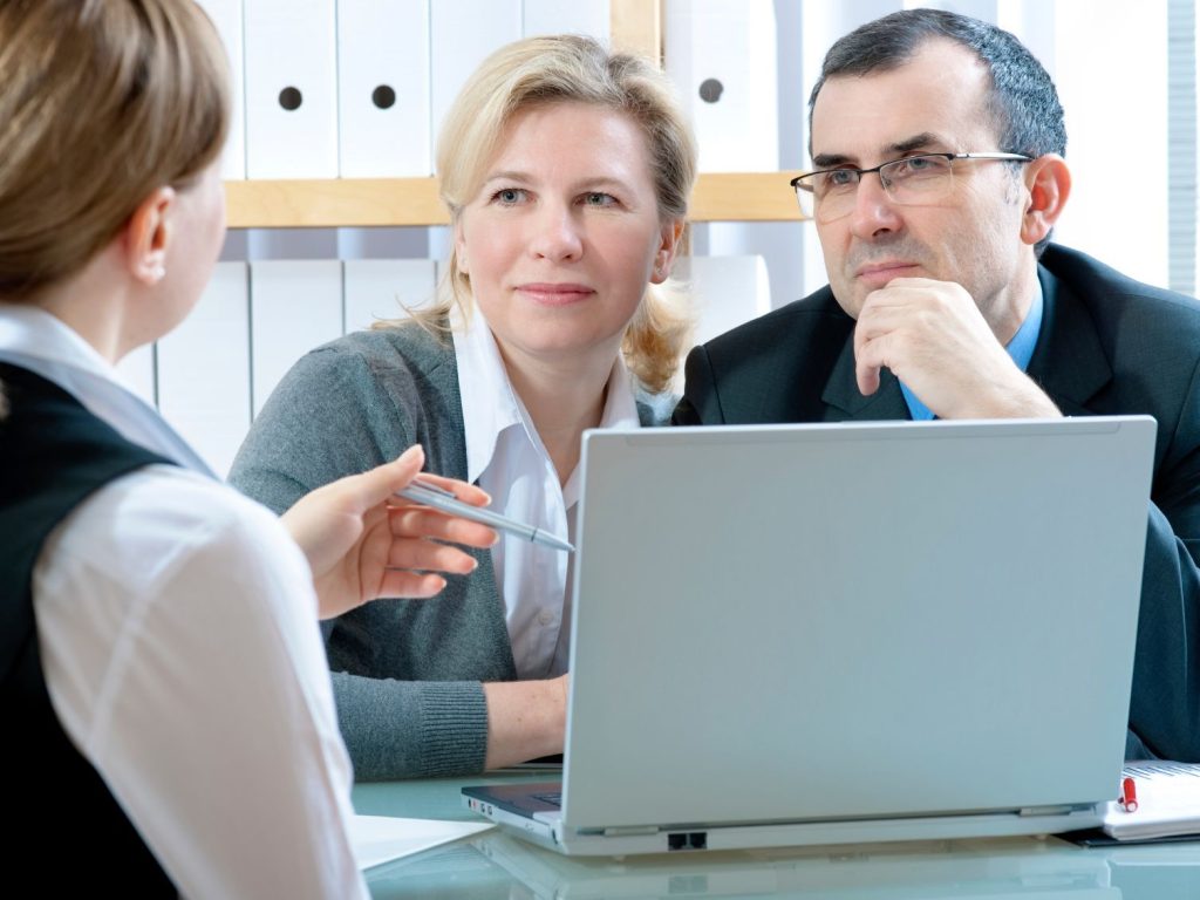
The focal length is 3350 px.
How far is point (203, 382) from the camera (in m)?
3.190
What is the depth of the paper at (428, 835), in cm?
242.0
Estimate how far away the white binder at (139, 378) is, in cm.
318.6
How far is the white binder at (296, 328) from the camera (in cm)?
318.7
